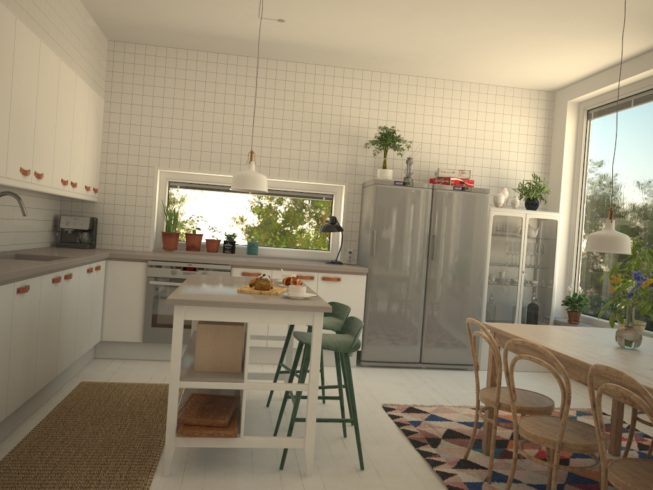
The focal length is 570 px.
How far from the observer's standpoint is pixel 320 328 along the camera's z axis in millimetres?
2816

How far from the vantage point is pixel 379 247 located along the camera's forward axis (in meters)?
5.25

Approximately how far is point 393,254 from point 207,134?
214 cm

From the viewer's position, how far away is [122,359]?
16.2 ft

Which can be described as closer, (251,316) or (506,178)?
(251,316)

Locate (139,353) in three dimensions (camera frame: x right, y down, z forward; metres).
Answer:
(-1.64, 0.99, 4.96)

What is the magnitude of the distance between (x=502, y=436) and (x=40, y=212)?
401 centimetres

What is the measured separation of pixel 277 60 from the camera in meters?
5.58

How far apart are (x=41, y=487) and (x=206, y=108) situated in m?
3.81

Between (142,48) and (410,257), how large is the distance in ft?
10.6

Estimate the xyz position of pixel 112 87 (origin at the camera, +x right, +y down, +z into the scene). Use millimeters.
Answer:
(-2025, -1448, 5351)

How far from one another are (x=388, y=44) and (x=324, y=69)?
3.00ft

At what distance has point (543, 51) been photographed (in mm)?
4817

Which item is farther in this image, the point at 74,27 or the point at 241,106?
the point at 241,106

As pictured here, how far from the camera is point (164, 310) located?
4905 mm

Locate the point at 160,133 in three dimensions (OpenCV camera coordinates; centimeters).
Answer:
(-159, -103, 543)

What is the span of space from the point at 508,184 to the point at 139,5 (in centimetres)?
394

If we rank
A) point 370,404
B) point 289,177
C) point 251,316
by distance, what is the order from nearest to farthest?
point 251,316, point 370,404, point 289,177

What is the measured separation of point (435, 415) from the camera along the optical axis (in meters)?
3.95

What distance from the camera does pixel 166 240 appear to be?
5432 millimetres

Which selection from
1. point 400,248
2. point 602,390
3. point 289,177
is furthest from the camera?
point 289,177

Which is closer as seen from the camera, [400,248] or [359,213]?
[400,248]

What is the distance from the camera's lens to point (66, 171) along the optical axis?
432 centimetres
